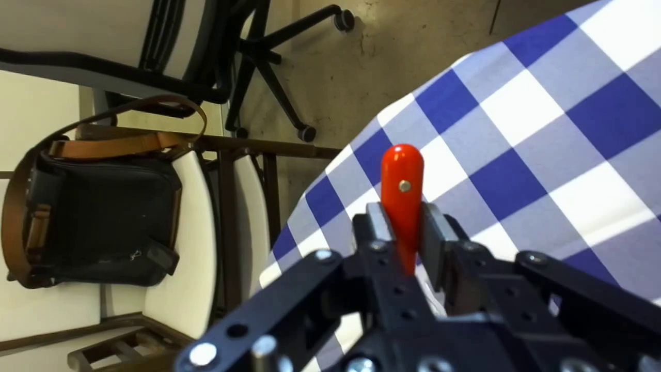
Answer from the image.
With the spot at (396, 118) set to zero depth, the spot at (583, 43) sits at -3.9 in.
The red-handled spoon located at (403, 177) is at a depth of 6.3 in.
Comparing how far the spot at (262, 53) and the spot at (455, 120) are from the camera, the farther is the spot at (262, 53).
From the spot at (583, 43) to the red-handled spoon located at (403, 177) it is 8.1 in.
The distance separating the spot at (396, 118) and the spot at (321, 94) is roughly 43.6 in.
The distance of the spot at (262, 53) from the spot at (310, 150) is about 17.4 in.
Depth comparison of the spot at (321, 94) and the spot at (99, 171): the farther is the spot at (321, 94).
